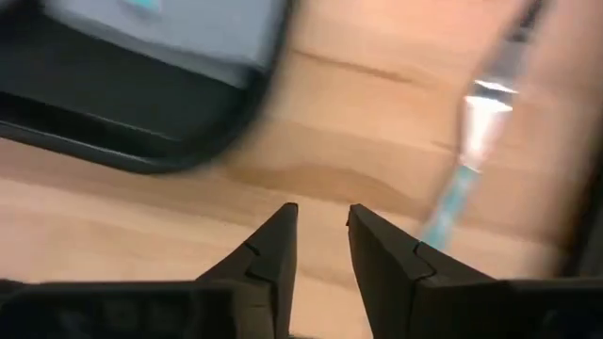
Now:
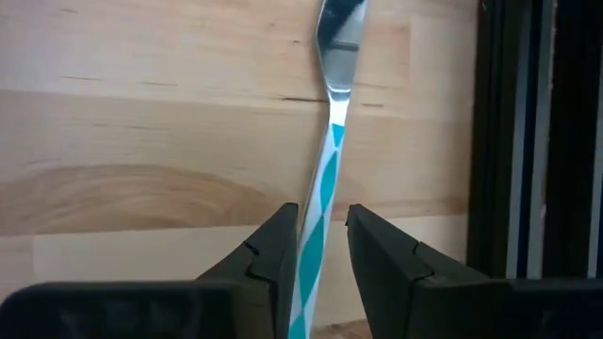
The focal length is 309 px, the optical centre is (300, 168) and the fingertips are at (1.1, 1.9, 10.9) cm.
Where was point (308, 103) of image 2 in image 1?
[451, 149]
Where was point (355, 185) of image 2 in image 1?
[474, 208]
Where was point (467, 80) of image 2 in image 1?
[582, 149]
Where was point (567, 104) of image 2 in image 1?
out of view
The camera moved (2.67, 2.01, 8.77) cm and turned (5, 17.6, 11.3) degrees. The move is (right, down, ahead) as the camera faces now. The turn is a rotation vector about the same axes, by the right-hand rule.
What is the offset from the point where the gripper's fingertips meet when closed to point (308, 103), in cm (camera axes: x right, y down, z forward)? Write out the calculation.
Match in image 1: (451, 149)
Lens distortion: small
With the camera's turn undone = (451, 149) rotated by (-5, -17.6, -11.3) degrees = (343, 159)
Parallax in y = 159 - 103 = 56 px
Pixels from centre = 159 - 168 = -9 px
Depth = (focal length × move down - pixels from centre × move ahead) / parallax = (309 × 2.01 - (-9) × 8.77) / 56 = (621.09 - (-78.93)) / 56 = 700.02 / 56 = 12.5 cm
Right of the camera = (x - centre x) × depth / focal length = (308 - 300) × 12.5 / 309 = 0.3 cm
Down from the camera = (y - centre y) × depth / focal length = (103 - 168) × 12.5 / 309 = -2.6 cm
From the fingertips = (right, down, depth) - fingertips = (0.3, -2.6, 12.5) - (1.1, 1.9, 10.9) = (-0.8, -4.5, 1.6) cm
Between the fingers? no
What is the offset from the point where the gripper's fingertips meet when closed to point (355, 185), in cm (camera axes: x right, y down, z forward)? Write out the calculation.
Match in image 1: (474, 208)
Lens distortion: small
With the camera's turn undone = (474, 208) rotated by (-5, -17.6, -11.3) degrees = (372, 207)
Parallax in y = 207 - 185 = 22 px
Pixels from centre = 207 - 168 = 39 px
Depth = (focal length × move down - pixels from centre × move ahead) / parallax = (309 × 2.01 - 39 × 8.77) / 22 = (621.09 - 342.03) / 22 = 279.06 / 22 = 12.7 cm
Right of the camera = (x - centre x) × depth / focal length = (355 - 300) × 12.7 / 309 = 2.3 cm
Down from the camera = (y - centre y) × depth / focal length = (185 - 168) × 12.7 / 309 = 0.7 cm
From the fingertips = (right, down, depth) - fingertips = (2.3, 0.7, 12.7) - (1.1, 1.9, 10.9) = (1.2, -1.2, 1.8) cm
Between the fingers? no
